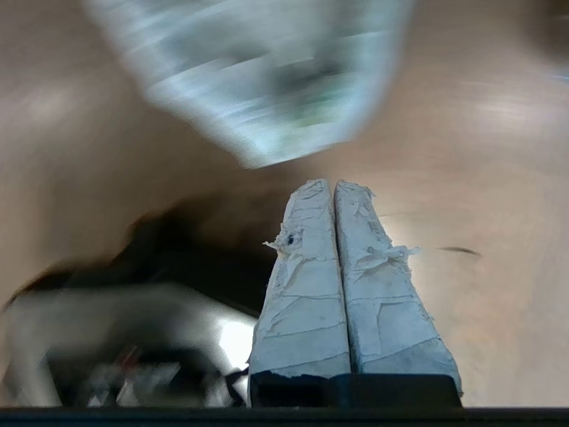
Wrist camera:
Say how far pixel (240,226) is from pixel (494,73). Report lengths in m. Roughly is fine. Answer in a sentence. The distance of pixel (240,226) from pixel (494,73) is about 0.47 meters.
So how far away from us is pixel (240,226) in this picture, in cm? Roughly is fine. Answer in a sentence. The estimated depth of pixel (240,226) from the camera is 70 centimeters.
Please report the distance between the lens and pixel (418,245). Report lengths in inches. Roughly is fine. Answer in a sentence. Along the camera's viewing axis, pixel (418,245) is 26 inches out.
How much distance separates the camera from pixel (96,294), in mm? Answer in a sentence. Pixel (96,294) has a depth from the camera of 505 millimeters.
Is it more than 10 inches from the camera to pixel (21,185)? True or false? True
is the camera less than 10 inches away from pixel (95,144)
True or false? False
